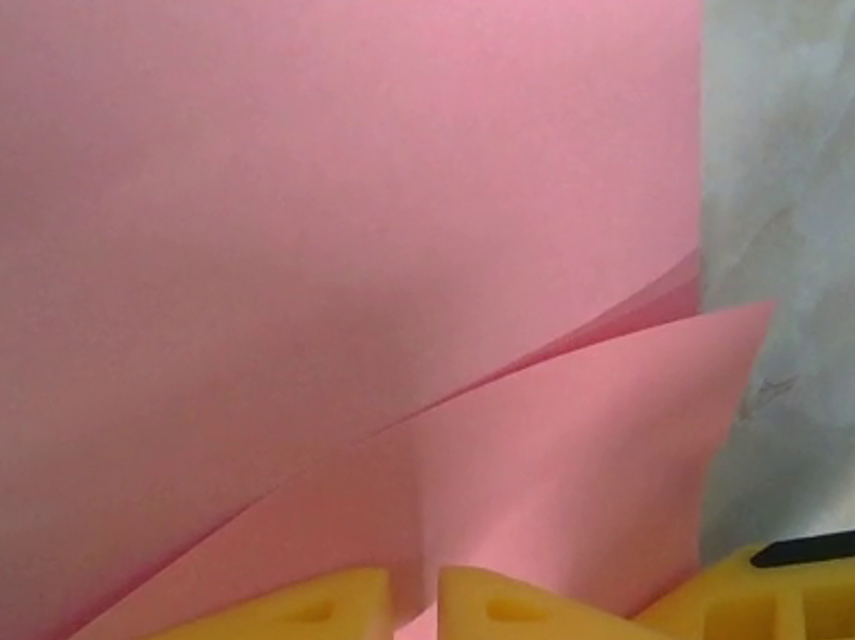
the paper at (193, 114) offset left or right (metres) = left by 0.016
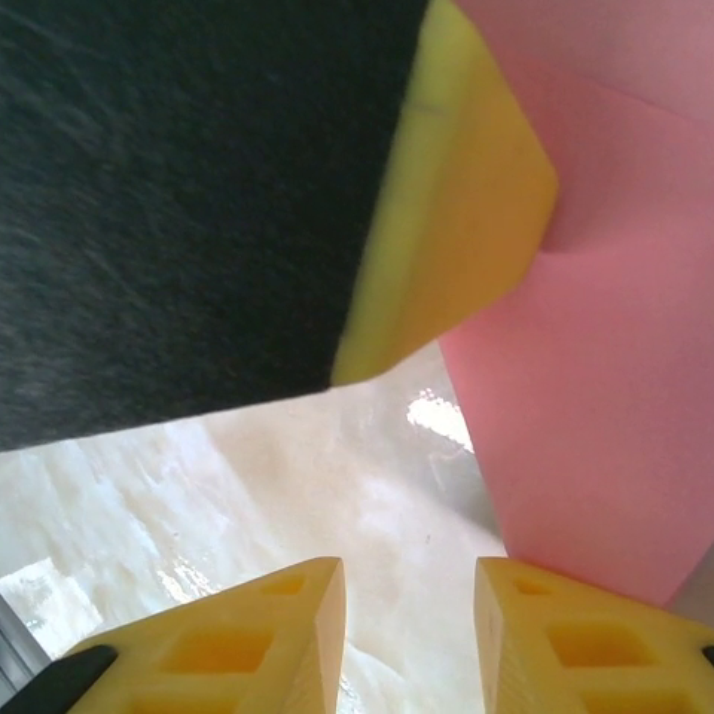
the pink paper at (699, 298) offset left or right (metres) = right by 0.038
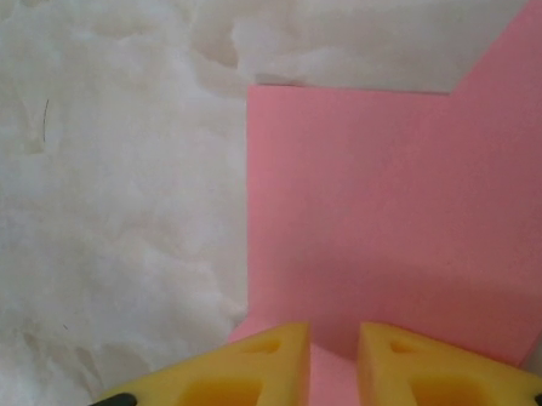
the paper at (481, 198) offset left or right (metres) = right by 0.023
